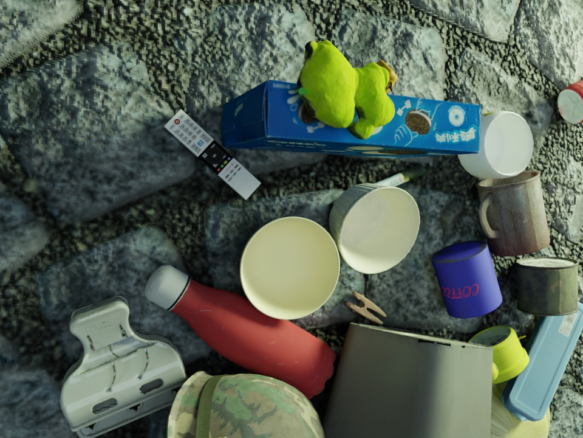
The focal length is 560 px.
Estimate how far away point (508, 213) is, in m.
0.745
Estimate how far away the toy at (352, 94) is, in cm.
49.9
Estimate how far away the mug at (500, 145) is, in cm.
78.8
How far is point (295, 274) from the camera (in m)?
0.630
